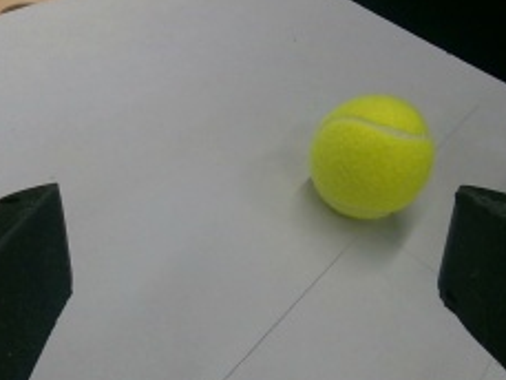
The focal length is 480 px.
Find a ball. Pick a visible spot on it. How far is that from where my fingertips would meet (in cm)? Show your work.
Where the fingertips would meet: pixel (246, 233), depth ≈ 10.8 cm
Ball: pixel (370, 155), depth ≈ 23.9 cm
Forward = object depth - fingertip depth = 23.9 - 10.8 = 13.1 cm
Right of the fingertips ≈ 6.7 cm
Down from the fingertips ≈ -4.5 cm
Distance = sqrt(forward^2 + right^2 + down^2) = sqrt(13.1^2 + 6.7^2 + (-4.5)^2) = 15.4 cm
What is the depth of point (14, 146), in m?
0.27
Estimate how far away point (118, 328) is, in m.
0.22
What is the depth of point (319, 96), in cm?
35.8
